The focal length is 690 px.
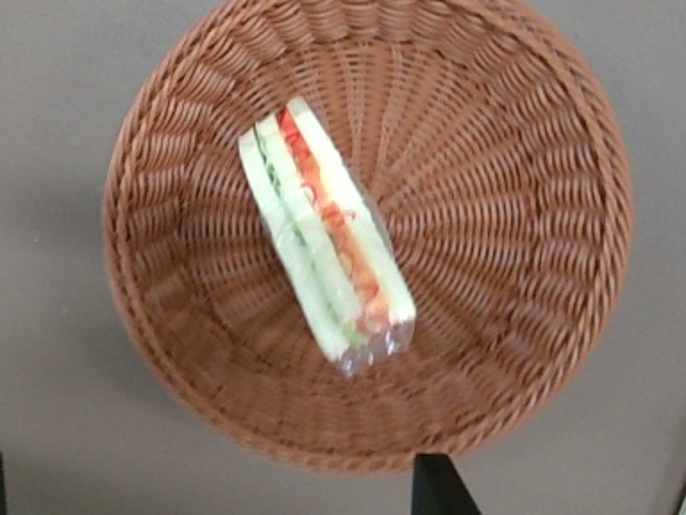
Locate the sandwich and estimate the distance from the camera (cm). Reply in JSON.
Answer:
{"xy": [326, 236], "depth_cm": 34.7}

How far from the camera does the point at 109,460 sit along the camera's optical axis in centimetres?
46.9

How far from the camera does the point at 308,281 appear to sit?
340 mm

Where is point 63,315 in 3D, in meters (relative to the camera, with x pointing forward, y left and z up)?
(0.443, 0.186, -0.039)

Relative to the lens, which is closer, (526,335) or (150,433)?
(526,335)

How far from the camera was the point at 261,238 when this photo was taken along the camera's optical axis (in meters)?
0.427

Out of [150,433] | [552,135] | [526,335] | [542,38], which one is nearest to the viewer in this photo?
[542,38]

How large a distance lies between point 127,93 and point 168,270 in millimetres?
113

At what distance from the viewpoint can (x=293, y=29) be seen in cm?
38.7

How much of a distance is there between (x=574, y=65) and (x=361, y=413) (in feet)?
0.782

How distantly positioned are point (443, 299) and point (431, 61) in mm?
146

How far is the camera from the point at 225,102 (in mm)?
409

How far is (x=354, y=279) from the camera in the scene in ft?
1.096

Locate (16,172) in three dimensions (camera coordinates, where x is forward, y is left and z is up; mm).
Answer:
(420, 208, 54)

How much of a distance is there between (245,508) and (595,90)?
0.349 metres

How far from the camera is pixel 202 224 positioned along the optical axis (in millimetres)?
424

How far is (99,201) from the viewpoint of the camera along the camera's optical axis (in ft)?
1.407

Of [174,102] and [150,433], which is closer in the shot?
[174,102]
